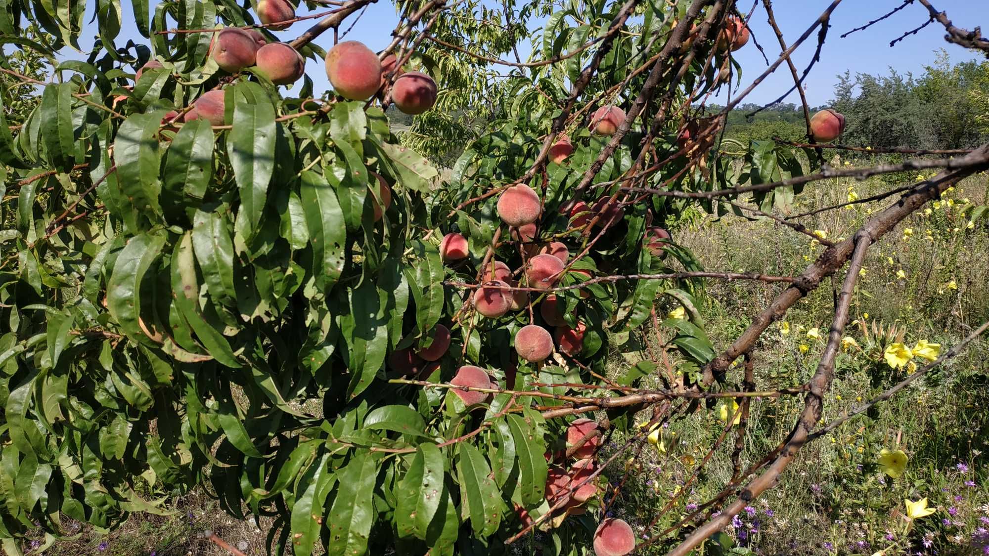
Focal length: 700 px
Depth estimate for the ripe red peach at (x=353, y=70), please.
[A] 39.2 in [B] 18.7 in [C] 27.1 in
C
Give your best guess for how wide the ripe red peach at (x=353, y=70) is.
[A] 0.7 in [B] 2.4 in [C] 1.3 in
B
